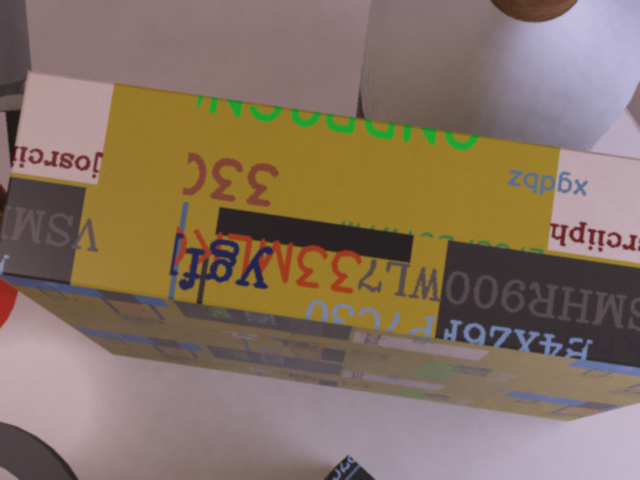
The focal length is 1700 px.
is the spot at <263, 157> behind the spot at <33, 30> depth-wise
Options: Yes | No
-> No
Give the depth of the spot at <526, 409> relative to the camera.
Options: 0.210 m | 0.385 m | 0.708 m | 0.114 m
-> 0.708 m
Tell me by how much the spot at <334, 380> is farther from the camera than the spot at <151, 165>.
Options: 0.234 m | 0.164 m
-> 0.234 m
